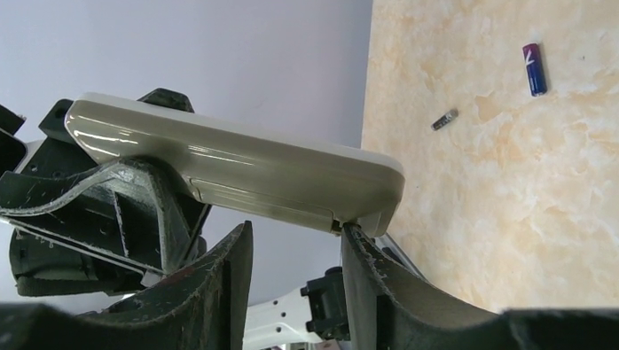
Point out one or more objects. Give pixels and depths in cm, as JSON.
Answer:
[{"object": "remote control", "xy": [232, 168], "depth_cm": 13.9}]

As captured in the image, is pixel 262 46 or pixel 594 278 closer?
pixel 594 278

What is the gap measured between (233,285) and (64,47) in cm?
66.8

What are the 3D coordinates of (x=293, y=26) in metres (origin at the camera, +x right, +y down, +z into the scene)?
(-0.027, -0.262, 0.674)

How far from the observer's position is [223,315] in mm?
89

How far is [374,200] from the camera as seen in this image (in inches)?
5.22

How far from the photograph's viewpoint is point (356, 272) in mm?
106

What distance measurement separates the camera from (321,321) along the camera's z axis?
18.96 inches

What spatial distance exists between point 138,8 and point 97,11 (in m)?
0.063

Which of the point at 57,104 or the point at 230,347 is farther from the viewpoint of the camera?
the point at 57,104

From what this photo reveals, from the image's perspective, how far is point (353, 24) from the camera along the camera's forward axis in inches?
27.36

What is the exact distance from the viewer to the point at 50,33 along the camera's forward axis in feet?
1.944

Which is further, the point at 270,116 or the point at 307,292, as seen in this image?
the point at 270,116

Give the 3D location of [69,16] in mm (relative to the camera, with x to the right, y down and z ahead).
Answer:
(-374, -248, 590)

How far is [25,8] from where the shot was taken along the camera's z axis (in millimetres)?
573

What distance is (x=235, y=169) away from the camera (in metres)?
0.139

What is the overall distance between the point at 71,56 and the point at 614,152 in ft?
2.328
